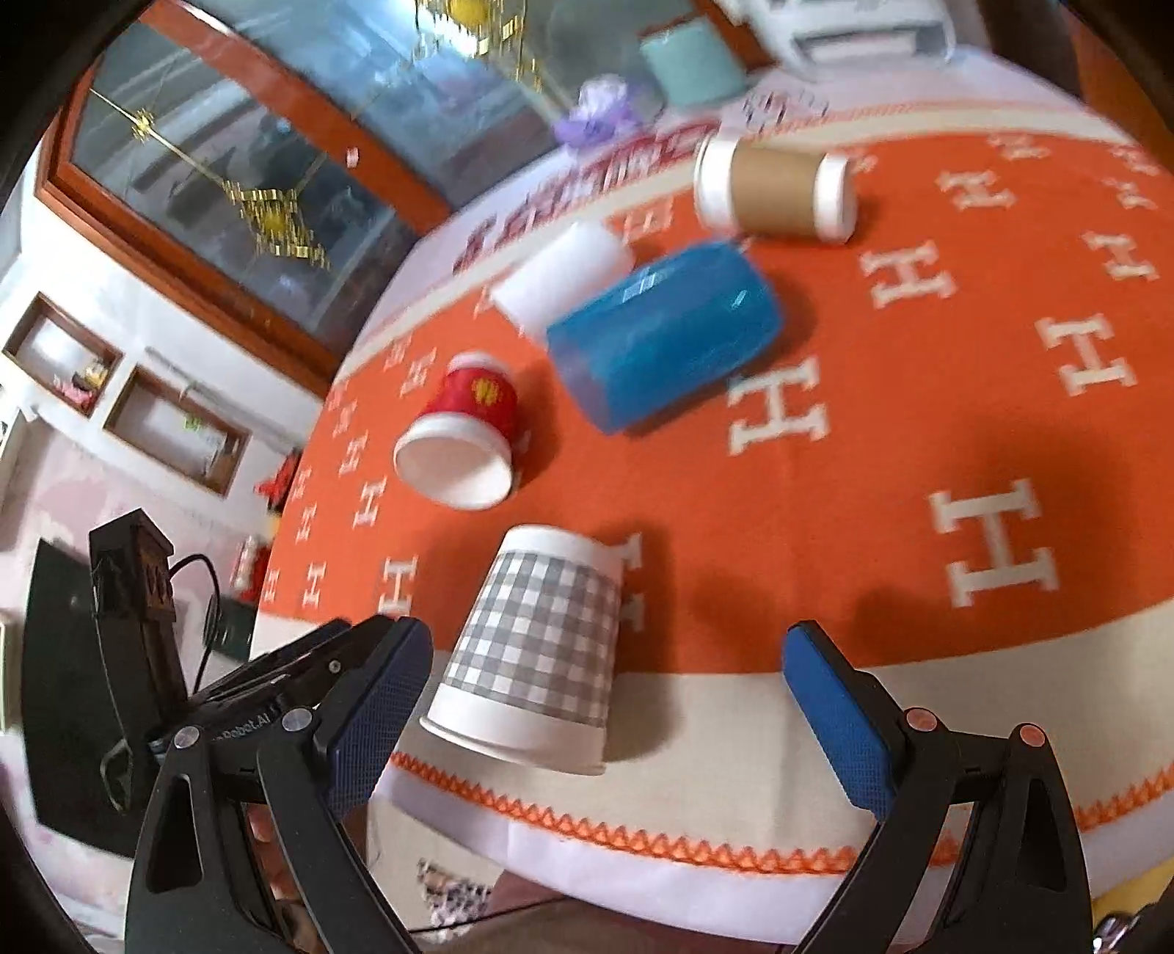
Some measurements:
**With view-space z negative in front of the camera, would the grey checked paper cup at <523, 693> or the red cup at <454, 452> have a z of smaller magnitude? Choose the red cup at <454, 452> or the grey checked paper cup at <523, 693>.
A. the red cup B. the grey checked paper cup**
B. the grey checked paper cup

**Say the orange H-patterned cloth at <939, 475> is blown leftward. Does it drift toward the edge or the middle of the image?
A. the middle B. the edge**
A. the middle

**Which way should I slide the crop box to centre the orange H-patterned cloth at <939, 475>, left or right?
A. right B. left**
A. right

